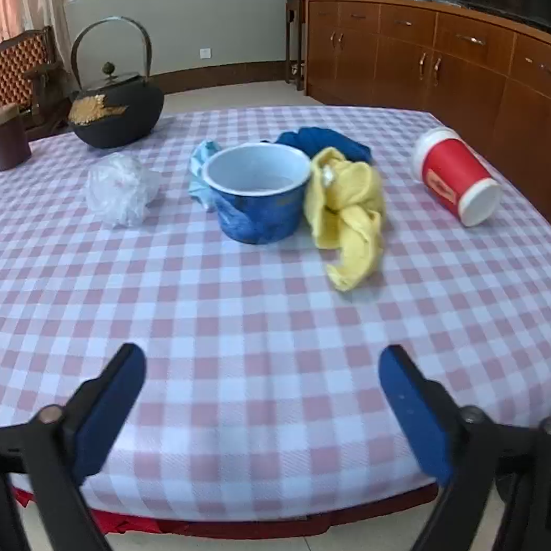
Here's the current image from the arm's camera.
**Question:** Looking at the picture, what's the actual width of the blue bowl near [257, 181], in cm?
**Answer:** 6.4 cm

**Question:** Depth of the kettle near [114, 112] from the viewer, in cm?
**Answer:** 35.8 cm

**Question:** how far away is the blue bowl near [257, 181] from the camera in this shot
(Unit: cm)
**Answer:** 27.6 cm

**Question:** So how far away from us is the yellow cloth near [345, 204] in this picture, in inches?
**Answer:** 9.0 in

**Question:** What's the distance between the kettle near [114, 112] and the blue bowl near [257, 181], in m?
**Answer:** 0.238 m

